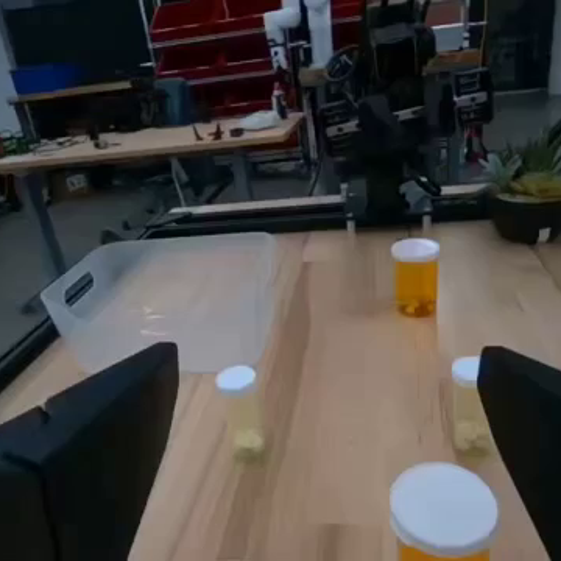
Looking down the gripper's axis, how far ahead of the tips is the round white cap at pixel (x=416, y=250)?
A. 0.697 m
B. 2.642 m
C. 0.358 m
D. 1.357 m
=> C.
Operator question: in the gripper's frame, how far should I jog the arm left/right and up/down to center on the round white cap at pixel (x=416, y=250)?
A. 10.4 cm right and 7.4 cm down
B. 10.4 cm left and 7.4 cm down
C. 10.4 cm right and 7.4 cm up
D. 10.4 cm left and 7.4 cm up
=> A.
